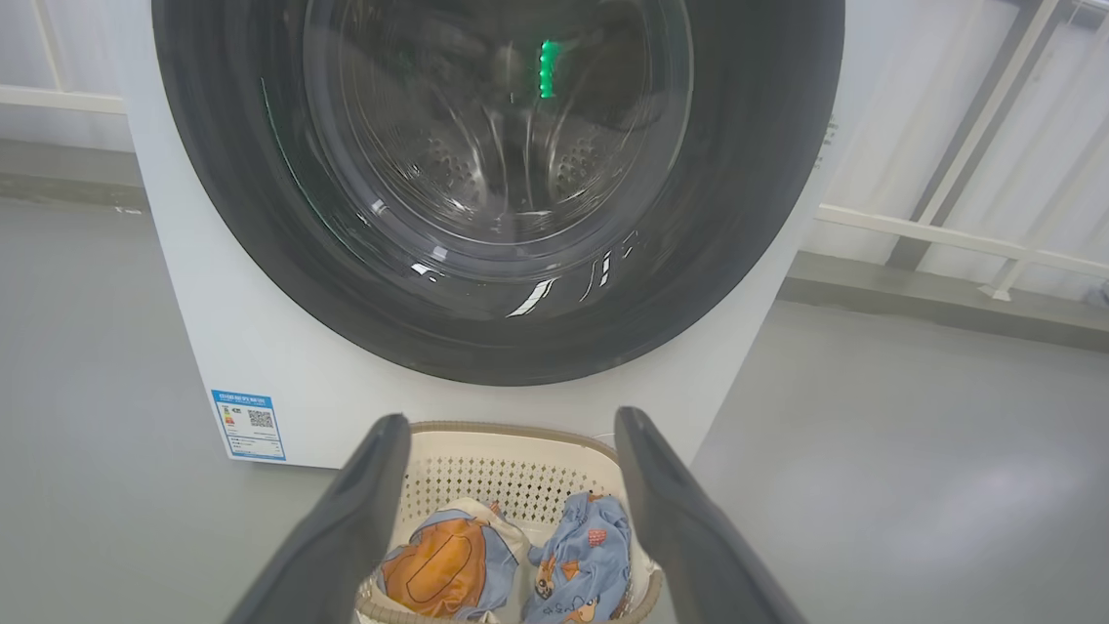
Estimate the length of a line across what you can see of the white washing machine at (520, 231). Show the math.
Actual size: about 60.4 cm
Edges: (158, 231), (803, 231)
Size in the image = 803 - 158 = 645 px
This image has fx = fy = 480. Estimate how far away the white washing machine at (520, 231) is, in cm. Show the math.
Distance = focal length * actual size / size in the image = 480 * 60.4 / 645 = 44.9 cm
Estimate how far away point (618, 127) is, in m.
0.410
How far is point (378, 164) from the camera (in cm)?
42.8
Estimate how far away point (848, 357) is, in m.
1.152
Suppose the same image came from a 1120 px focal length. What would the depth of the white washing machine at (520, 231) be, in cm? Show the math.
Distance = focal length * actual size / size in the image = 1120 * 60.4 / 645 = 104.9 cm
